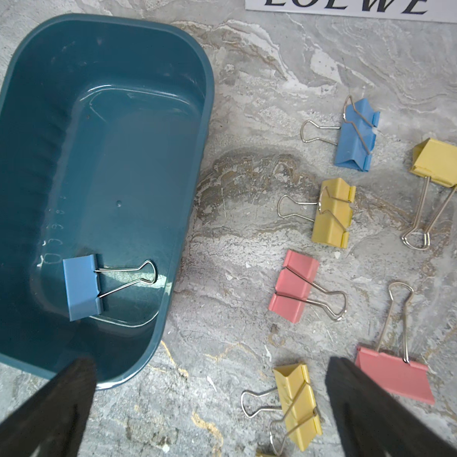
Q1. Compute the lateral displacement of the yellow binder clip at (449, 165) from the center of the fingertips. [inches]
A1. right by 7.4 inches

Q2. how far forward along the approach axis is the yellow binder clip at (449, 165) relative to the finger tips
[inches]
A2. 5.6 inches

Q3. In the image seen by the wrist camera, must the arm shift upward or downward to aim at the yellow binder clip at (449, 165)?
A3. up

